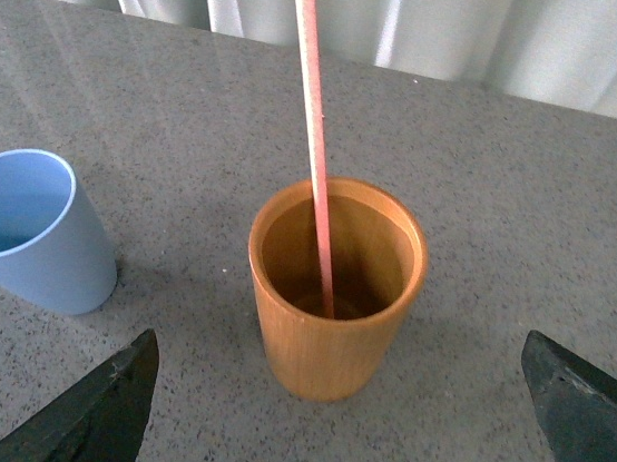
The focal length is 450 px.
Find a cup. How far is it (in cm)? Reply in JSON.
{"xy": [19, 220], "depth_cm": 29.4}
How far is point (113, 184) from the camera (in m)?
0.39
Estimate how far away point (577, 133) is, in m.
0.42
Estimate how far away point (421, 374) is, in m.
0.30
